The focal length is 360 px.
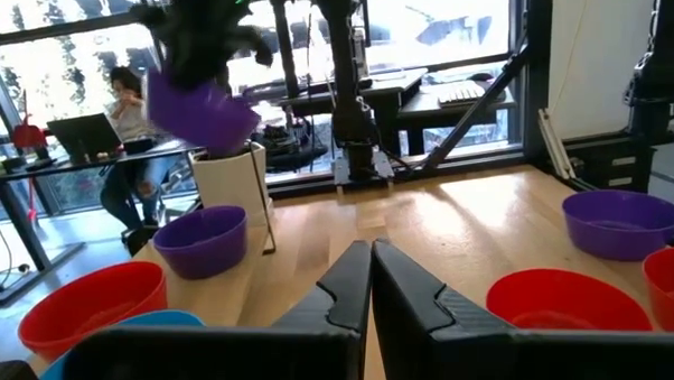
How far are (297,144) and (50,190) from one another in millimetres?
2614

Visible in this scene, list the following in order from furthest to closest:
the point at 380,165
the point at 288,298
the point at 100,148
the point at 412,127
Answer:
1. the point at 100,148
2. the point at 412,127
3. the point at 380,165
4. the point at 288,298

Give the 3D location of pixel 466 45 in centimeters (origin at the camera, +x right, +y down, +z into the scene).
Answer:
(104.2, -116.5, 290.9)

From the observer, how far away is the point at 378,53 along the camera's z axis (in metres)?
2.886

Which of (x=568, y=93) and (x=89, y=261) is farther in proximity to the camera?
(x=89, y=261)

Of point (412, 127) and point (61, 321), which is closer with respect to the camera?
point (61, 321)

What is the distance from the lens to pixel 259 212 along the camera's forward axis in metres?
0.642

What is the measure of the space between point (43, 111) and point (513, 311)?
4.093 m

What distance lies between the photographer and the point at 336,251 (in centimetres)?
55.7

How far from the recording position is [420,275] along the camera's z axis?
0.078 m

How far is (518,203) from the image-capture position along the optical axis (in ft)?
2.038

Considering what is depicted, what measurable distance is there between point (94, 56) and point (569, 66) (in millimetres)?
3589

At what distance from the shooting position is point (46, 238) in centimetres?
307.0

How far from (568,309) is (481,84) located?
1.170m

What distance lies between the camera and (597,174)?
30.11 inches

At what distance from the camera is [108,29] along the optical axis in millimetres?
3020

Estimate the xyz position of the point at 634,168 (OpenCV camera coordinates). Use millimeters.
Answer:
(626, -45, 755)

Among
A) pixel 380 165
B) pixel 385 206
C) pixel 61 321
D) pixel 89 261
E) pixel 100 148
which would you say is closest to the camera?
pixel 61 321

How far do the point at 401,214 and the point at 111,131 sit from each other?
6.724 ft

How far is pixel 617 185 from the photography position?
2.518 ft

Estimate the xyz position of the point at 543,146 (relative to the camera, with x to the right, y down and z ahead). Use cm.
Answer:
(42.4, -9.0, 74.0)

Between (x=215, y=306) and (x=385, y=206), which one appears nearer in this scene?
(x=215, y=306)

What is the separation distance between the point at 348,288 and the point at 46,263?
330.2 cm
